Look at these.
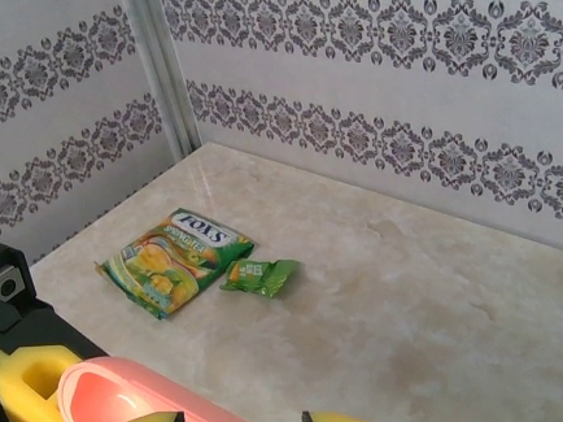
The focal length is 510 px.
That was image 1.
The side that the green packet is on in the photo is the left.
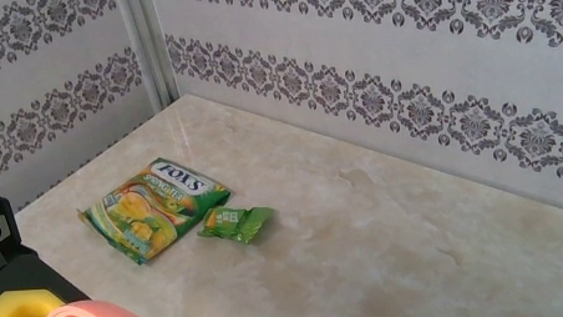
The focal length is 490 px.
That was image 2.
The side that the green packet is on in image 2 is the left.
